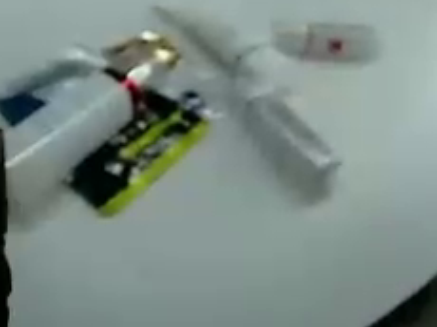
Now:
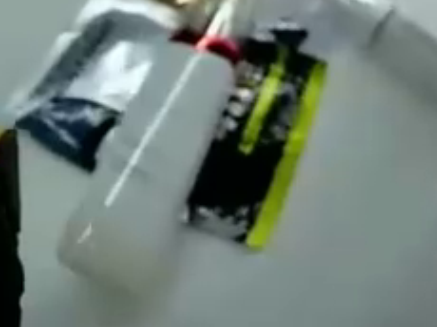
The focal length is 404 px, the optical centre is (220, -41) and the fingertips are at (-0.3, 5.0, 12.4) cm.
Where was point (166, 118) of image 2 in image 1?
[81, 119]
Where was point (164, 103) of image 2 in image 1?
[85, 108]
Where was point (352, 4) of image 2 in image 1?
[240, 87]
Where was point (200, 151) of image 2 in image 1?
[94, 145]
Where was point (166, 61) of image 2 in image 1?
[94, 85]
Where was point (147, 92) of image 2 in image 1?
[72, 93]
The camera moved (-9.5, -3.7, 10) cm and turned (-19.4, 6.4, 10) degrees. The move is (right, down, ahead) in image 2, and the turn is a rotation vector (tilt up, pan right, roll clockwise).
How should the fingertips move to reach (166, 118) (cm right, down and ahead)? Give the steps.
Same point in image 1: (81, 119)
Lens distortion: too large to triangulate
Estimated depth ≈ 16.6 cm
Right of the camera ≈ -2.4 cm
Down from the camera ≈ 7.0 cm
Offset = (right, down, depth) - fingertips = (-2.4, 7.0, 16.6) - (-0.3, 5.0, 12.4) = (-2.1, 2.0, 4.2) cm
Is that point where the fingertips would close? no
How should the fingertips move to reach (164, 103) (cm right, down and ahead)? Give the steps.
Same point in image 1: (85, 108)
Lens distortion: too large to triangulate
Estimated depth ≈ 17.0 cm
Right of the camera ≈ -2.5 cm
Down from the camera ≈ 6.4 cm
Offset = (right, down, depth) - fingertips = (-2.5, 6.4, 17.0) - (-0.3, 5.0, 12.4) = (-2.2, 1.4, 4.6) cm
Is that point where the fingertips would close? no
